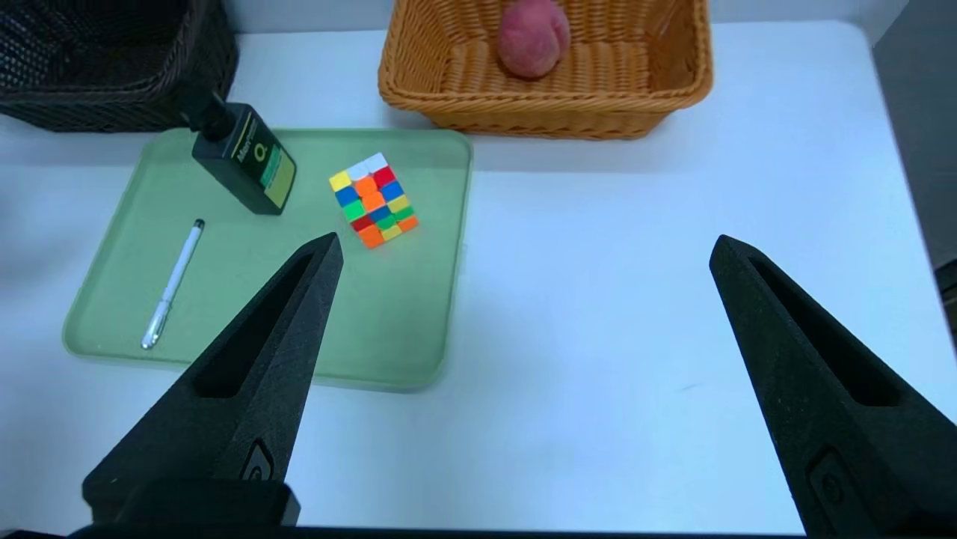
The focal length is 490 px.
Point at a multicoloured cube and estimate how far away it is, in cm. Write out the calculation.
Pixel: (370, 195)
Opposite edges: (355, 165), (392, 238)
Span in pixels = sqrt((392 - 355)^2 + (238 - 165)^2) = 82 px
Physical span ≈ 7.5 cm
Distance = focal length * physical span / span in pixels = 490 * 7.5 / 82 = 44.8 cm
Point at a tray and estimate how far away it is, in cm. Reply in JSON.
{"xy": [383, 341], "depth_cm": 43.3}
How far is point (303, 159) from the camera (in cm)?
52.8
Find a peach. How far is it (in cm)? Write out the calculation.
Pixel: (533, 31)
Opposite edges: (498, 38), (570, 38)
Span in pixels = 570 - 498 = 72 px
Physical span ≈ 7.2 cm
Distance = focal length * physical span / span in pixels = 490 * 7.2 / 72 = 49.0 cm
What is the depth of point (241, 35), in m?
0.629
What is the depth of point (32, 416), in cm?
44.4
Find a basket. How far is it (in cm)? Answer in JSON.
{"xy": [632, 72], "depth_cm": 51.0}
